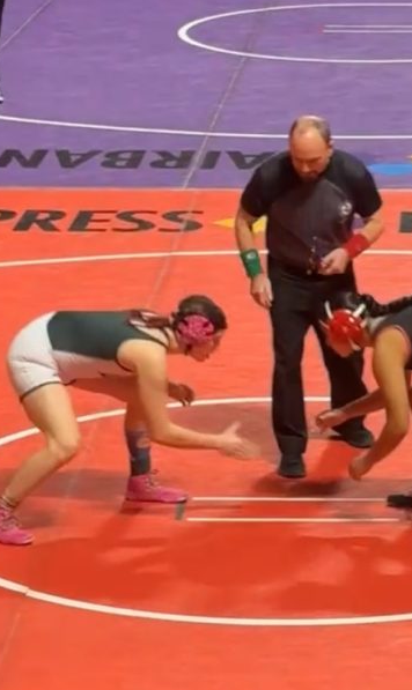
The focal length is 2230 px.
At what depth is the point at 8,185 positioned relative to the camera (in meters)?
15.8

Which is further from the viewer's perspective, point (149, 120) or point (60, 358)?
point (149, 120)

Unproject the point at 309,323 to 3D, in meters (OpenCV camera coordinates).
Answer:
(0.49, -0.10, 10.59)

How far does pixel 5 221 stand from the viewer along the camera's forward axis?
587 inches

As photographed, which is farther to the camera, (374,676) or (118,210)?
(118,210)

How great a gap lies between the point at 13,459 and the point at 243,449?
1.81 metres

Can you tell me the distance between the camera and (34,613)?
9.07m

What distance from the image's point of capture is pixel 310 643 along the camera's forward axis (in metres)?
8.76

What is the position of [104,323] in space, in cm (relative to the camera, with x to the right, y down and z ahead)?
(-43, -9, 955)

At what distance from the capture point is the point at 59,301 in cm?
1313

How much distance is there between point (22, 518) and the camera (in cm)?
1008

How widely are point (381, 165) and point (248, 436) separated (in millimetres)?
5437

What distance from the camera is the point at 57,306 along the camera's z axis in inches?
512

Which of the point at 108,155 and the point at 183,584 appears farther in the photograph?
the point at 108,155

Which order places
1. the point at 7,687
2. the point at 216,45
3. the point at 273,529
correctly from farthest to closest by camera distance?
1. the point at 216,45
2. the point at 273,529
3. the point at 7,687

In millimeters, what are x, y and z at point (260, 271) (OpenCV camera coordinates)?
(259, -349, 10491)

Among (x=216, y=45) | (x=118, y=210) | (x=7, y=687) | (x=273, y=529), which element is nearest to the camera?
(x=7, y=687)

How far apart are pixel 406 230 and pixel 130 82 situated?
16.6ft

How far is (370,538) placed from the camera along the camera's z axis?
9783mm

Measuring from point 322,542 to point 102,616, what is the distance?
120 cm

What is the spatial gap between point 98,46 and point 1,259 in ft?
21.8

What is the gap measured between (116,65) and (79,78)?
61 cm

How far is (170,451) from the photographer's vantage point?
11030mm
